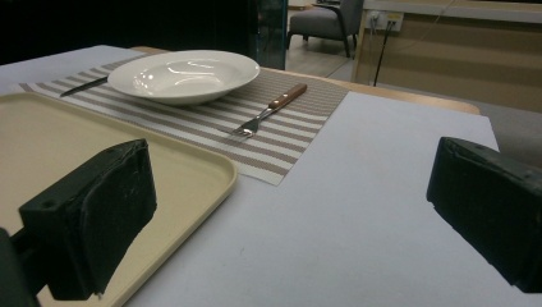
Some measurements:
am i right that the spot at column 301, row 50 is further from camera than the spot at column 508, row 91
Answer in JSON. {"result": true}
Work out how far the spot at column 444, row 33 is from the camera's viewpoint. In cm, please. Answer in JSON. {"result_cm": 126.5}
whats closer to the camera the spot at column 239, row 173 or the spot at column 292, row 267
Answer in JSON. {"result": "spot at column 292, row 267"}
Find the depth of the spot at column 212, row 262. In cm, please. Answer in JSON. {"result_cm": 18.6}
how about the spot at column 364, row 247, is it farther than 50 centimeters from the camera
Answer in JSON. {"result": false}
Any idea how far the spot at column 292, row 267 is from the spot at column 444, row 33? In cm, please. Answer in JSON. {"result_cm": 147.4}
